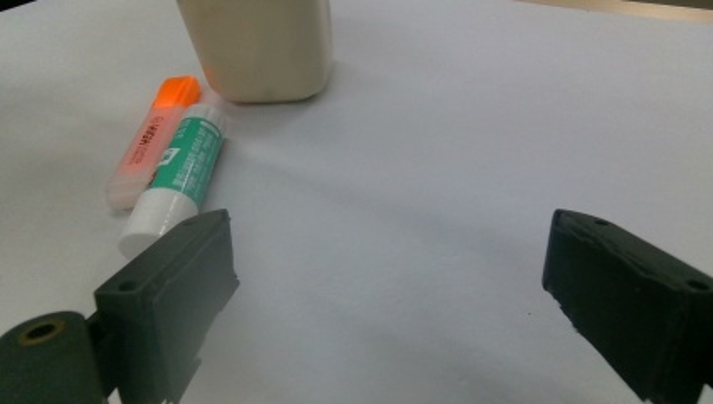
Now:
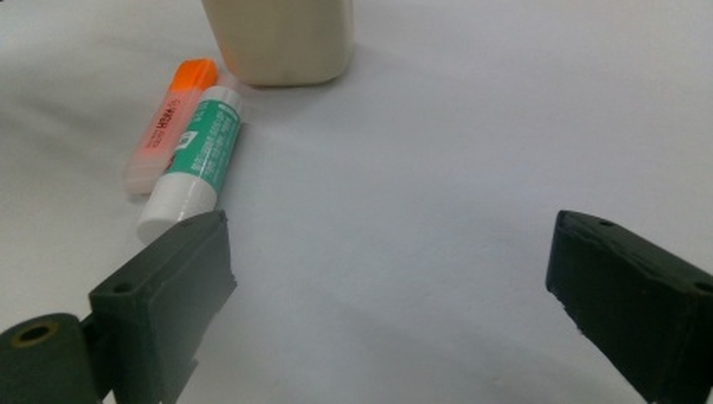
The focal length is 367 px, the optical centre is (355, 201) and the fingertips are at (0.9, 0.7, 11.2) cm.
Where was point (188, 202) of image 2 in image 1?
[170, 216]
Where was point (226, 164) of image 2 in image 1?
[207, 179]
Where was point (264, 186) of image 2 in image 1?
[245, 199]
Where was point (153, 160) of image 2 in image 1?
[136, 176]
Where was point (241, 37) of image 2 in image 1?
[222, 57]
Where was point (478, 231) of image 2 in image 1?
[463, 238]
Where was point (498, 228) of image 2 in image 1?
[483, 235]
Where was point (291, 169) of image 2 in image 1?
[272, 183]
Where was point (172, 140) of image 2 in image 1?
[154, 156]
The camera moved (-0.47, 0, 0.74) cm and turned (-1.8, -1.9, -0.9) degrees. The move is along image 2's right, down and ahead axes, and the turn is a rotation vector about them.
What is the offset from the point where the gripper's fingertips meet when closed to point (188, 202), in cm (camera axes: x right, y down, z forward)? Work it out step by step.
Same point in image 1: (170, 216)
Lens distortion: small
Without the rotation = (170, 216) rotated by (1.8, 1.9, 0.9) degrees = (185, 202)
Shift in x = 185 - 188 = -3 px, too small to triangulate
Estimated depth ≈ 14.9 cm
Right of the camera = (x - centre x) · depth / focal length = (188 - 355) · 14.9 / 367 = -6.8 cm
Down from the camera = (y - centre y) · depth / focal length = (202 - 201) · 14.9 / 367 = 0.0 cm
Offset = (right, down, depth) - fingertips = (-6.8, 0.0, 14.9) - (0.9, 0.7, 11.2) = (-7.7, -0.7, 3.7) cm
Would closing now pinch that exact spot? no
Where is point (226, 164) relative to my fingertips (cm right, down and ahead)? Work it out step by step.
Same point in image 1: (207, 179)
Lens distortion: small
Without the rotation = (207, 179) rotated by (1.8, 1.9, 0.9) degrees = (221, 166)
Shift in x = 221 - 226 = -5 px, too small to triangulate
Estimated depth ≈ 18.0 cm
Right of the camera = (x - centre x) · depth / focal length = (226 - 355) · 18.0 / 367 = -6.3 cm
Down from the camera = (y - centre y) · depth / focal length = (164 - 201) · 18.0 / 367 = -1.8 cm
Offset = (right, down, depth) - fingertips = (-6.3, -1.8, 18.0) - (0.9, 0.7, 11.2) = (-7.2, -2.5, 6.8) cm
Would closing now pinch that exact spot? no
